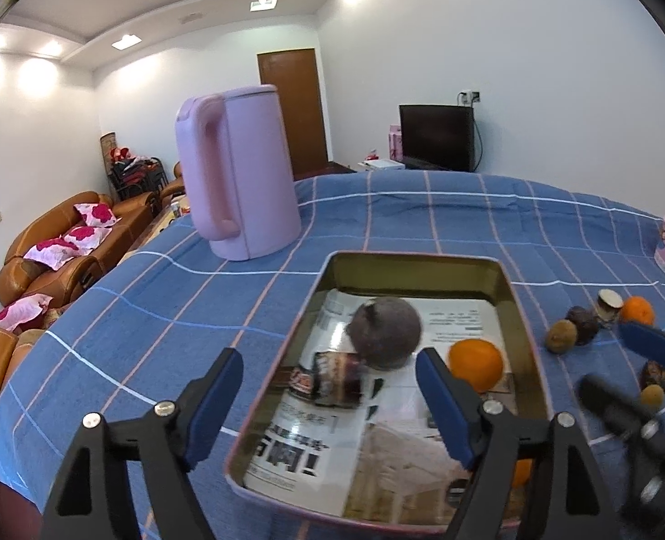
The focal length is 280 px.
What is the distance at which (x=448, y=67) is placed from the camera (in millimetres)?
1369

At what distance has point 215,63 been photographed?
2.900 metres

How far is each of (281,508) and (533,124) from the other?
160.7 cm

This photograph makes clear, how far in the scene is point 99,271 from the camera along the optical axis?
146.3cm

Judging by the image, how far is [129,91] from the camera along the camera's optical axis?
2593 millimetres

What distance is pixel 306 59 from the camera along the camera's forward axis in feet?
10.752

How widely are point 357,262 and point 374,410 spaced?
0.127m

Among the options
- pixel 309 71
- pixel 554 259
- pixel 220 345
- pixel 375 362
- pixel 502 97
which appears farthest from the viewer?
pixel 309 71

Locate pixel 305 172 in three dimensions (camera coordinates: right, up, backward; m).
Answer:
(-0.417, 1.529, -4.137)

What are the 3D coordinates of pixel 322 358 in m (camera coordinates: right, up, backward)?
(-0.006, -0.051, -0.153)

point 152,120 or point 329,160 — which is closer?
point 152,120

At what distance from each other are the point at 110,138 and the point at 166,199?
1770mm

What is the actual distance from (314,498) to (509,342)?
162 millimetres

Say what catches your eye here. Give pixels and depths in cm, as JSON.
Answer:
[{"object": "tray", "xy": [521, 330], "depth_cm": 14.5}]

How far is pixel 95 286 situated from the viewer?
10.38 inches

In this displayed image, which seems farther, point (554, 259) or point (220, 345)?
point (554, 259)

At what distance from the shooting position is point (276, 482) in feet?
0.369

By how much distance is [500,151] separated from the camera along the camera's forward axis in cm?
127.0
